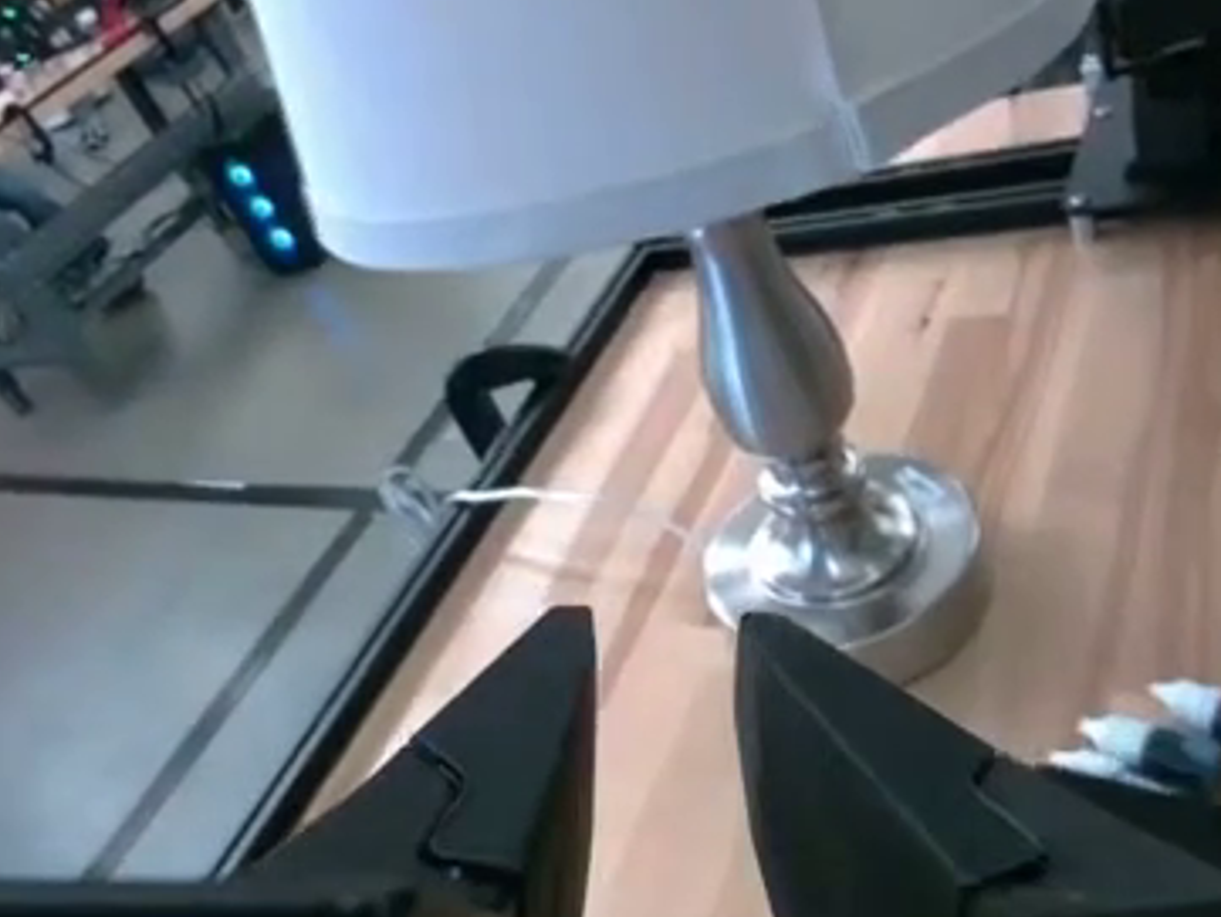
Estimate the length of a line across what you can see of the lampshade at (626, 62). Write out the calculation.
Physical span ~ 20.5 cm
Endpoints: (272, 62), (1043, 62)
Span in pixels = 1043 - 272 = 771 px
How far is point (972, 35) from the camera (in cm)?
26.4
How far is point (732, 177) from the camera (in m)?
0.260
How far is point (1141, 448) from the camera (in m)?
0.522
